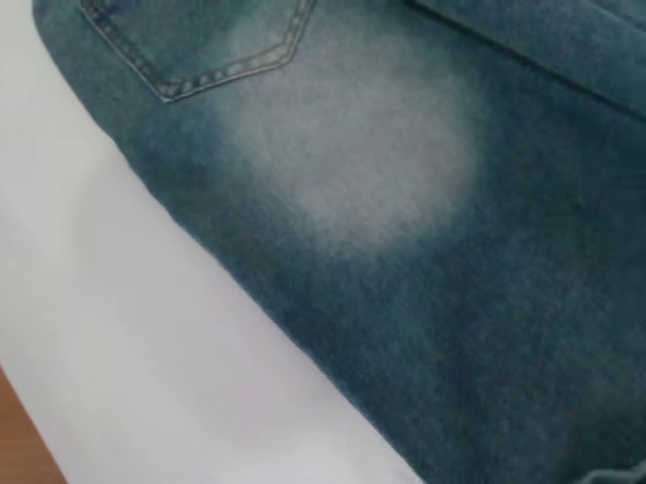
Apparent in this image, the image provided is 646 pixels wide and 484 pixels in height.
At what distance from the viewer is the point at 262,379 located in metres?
0.211

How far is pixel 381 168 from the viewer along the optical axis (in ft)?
0.706

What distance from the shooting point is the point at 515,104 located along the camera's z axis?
0.204 metres

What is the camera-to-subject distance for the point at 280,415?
0.669 feet

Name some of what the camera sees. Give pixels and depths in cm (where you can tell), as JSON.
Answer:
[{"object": "shorts", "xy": [404, 202], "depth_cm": 20.8}, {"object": "brown strip", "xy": [15, 444]}, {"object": "table", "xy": [122, 334], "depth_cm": 24.1}]

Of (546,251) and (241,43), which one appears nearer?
(546,251)

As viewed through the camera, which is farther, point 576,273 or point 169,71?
point 169,71

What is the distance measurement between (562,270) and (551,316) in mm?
14

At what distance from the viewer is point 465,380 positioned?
0.183 metres

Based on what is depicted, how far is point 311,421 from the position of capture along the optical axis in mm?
199

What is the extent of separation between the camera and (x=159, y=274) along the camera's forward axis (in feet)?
0.796

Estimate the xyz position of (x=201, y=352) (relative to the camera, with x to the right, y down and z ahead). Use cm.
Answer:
(-4.7, 4.0, 22.4)

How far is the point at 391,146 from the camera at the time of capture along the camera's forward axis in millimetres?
217

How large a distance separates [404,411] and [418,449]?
0.037ft

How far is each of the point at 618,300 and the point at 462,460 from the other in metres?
0.063

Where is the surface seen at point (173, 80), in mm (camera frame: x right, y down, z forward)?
(-67, -70, 263)

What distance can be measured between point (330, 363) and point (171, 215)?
0.316ft
